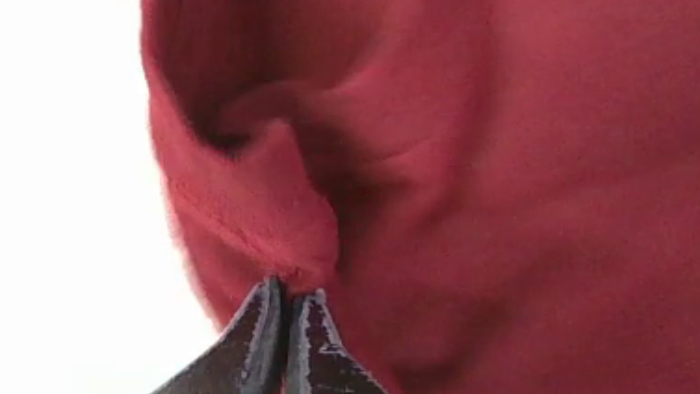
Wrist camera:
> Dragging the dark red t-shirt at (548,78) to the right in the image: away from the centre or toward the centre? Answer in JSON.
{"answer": "away from the centre"}
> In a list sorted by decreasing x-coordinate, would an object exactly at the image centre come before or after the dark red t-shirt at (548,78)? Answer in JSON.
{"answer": "after"}
